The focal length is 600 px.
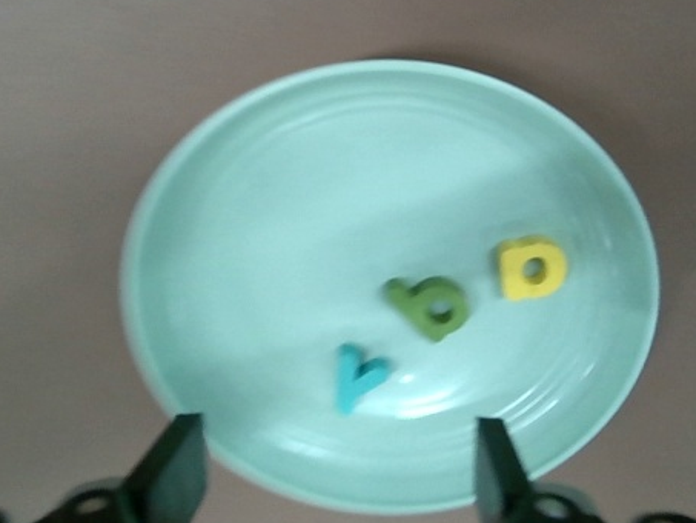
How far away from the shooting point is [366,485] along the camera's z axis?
278mm

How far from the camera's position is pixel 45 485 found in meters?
0.326

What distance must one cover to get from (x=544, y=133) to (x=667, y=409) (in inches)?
6.05

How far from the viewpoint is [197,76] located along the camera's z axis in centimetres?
21.3

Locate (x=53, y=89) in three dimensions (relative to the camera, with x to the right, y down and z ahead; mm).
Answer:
(-109, -63, 221)

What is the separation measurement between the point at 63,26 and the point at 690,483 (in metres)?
0.336

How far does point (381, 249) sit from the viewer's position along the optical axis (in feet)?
0.771

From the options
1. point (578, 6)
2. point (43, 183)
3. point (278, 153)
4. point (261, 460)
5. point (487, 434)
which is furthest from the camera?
point (261, 460)

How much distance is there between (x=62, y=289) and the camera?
26.4 centimetres

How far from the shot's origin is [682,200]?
217 mm

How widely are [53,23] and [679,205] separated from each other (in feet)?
0.784

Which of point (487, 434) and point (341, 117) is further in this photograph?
point (341, 117)

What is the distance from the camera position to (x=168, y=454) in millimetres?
136

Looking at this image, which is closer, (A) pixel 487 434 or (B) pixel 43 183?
(A) pixel 487 434

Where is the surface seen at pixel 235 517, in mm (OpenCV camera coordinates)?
(-59, 135, 325)

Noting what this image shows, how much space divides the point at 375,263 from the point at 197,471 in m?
0.109

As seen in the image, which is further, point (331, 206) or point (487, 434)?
point (331, 206)

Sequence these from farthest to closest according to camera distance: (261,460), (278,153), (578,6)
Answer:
(261,460)
(278,153)
(578,6)

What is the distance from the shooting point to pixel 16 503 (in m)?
0.335

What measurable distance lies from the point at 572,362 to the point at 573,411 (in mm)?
21

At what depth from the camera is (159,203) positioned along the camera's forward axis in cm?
21.1

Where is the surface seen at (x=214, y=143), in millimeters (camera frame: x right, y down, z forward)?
(-45, -40, 204)

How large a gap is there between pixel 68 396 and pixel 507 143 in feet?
0.768
